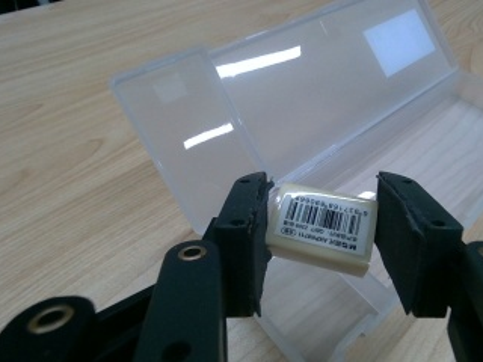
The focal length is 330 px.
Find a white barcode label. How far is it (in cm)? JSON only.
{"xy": [323, 220], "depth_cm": 8.7}
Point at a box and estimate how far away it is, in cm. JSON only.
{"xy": [335, 100], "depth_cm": 18.1}
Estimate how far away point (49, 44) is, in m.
0.283
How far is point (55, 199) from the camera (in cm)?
17.5
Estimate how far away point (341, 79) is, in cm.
18.4
